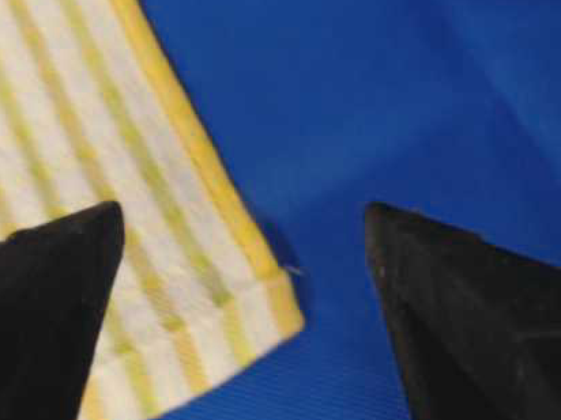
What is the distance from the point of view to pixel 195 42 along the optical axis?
25.1 centimetres

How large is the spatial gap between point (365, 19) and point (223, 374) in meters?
0.108

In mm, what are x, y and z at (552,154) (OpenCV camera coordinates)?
(74, -15, 245)

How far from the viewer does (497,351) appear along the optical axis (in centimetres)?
9.5

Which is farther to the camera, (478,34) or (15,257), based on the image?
(478,34)

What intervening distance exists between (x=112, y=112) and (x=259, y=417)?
0.092m

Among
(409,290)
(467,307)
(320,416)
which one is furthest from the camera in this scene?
(320,416)

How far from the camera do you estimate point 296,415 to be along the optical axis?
226 mm

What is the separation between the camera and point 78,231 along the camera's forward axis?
131mm

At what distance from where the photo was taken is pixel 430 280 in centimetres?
12.0

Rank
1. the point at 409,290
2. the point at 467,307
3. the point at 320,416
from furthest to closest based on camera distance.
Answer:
the point at 320,416, the point at 409,290, the point at 467,307

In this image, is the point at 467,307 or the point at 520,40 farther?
the point at 520,40

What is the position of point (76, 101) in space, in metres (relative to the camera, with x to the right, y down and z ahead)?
(-0.057, -0.030, 0.244)

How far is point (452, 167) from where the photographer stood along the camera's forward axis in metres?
0.244

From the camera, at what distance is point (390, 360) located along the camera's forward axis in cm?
23.0

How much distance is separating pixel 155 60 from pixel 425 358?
0.142 meters

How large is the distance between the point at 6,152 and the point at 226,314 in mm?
75

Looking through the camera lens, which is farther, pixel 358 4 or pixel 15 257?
pixel 358 4

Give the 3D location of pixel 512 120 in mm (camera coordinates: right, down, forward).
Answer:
(64, -25, 247)

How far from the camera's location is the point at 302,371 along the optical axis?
22.9cm

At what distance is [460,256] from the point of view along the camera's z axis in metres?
0.117

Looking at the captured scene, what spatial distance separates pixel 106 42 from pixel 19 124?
34 millimetres

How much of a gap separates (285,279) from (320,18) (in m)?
0.077
